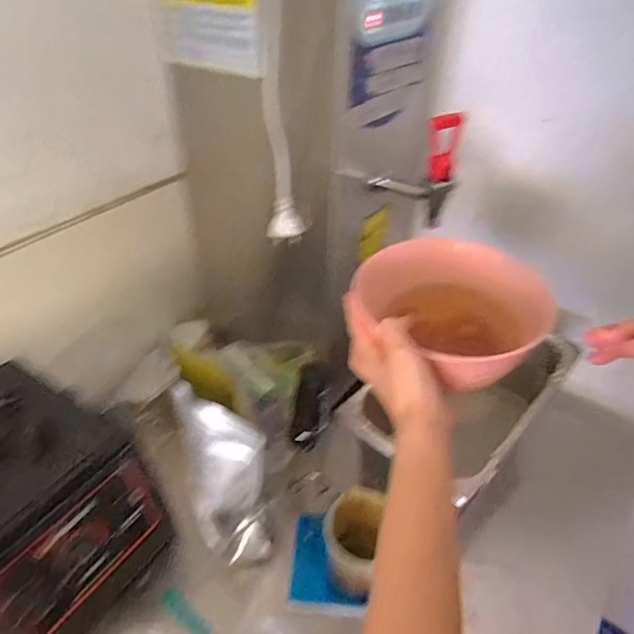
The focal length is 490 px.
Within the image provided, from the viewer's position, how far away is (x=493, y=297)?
494 mm

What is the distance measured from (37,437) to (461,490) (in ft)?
1.42

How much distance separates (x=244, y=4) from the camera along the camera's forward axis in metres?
0.46

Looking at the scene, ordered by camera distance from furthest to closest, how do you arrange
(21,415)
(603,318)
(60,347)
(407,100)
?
(603,318) → (60,347) → (407,100) → (21,415)

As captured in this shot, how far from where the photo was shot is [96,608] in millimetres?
540

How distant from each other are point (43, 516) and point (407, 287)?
0.41 metres

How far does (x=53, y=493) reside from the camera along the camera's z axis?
46.5cm

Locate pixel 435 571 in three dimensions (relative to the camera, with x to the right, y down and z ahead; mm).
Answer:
(70, 150, 291)

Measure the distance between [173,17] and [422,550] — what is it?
543 millimetres

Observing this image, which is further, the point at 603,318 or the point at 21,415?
the point at 603,318

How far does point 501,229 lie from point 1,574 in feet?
2.32

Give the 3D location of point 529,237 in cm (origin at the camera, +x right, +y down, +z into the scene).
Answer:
(30.7, -11.5, 71.3)

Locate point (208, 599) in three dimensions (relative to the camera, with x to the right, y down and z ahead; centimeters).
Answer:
(-12.5, 32.5, 56.6)

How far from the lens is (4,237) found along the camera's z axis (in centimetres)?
58.9

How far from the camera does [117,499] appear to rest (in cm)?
50.7

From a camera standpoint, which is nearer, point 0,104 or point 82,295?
point 0,104

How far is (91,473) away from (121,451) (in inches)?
1.51

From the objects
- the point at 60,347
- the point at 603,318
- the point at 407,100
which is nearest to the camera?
the point at 407,100

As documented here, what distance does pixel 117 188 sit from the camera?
647 mm

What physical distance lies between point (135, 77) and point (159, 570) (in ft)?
1.88

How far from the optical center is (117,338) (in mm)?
708

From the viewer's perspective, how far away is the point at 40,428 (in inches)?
19.74

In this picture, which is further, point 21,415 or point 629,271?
point 629,271
